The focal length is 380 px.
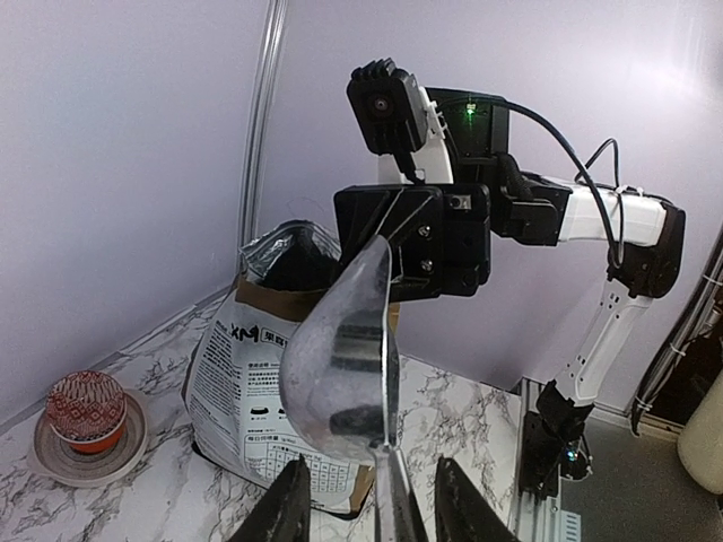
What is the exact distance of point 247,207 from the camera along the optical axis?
878mm

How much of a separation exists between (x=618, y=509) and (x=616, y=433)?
21.3 cm

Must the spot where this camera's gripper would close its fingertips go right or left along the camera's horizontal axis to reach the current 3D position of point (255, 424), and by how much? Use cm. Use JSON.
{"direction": "left", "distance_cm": 11.5}

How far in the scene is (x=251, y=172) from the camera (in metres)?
0.843

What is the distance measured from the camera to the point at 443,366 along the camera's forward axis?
2.786 ft

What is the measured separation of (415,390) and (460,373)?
7.53 inches

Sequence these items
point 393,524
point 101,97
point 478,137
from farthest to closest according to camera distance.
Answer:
point 101,97, point 478,137, point 393,524

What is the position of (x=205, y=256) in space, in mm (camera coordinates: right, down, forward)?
(-369, -49, 806)

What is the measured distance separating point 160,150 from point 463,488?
70.6 cm

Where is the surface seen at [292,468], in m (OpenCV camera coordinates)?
(-0.019, 0.047, 0.085)

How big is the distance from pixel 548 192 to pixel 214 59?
0.656 metres

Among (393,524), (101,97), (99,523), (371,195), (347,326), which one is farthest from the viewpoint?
(101,97)

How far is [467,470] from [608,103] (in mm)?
675

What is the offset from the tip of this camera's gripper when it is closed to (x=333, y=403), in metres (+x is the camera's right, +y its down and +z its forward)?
(-0.011, -0.018, 0.010)

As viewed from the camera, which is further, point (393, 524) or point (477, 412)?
point (477, 412)

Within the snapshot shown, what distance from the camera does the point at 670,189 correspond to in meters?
0.545

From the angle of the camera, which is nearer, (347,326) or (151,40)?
(347,326)

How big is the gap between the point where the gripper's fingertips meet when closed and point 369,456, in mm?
9

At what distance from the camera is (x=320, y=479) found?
37.5 cm

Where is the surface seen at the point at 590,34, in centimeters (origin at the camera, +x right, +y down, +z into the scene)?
(39.9, -43.9, 50.9)

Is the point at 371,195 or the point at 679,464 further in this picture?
the point at 679,464

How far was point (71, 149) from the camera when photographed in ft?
1.382

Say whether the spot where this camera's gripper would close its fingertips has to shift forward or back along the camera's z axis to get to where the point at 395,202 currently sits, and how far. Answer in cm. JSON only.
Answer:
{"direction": "forward", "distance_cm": 12.0}

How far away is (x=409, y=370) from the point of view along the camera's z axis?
0.745m

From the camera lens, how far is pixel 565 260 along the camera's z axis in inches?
26.43

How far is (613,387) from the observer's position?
70.9cm

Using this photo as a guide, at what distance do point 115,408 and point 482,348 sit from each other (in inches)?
27.84
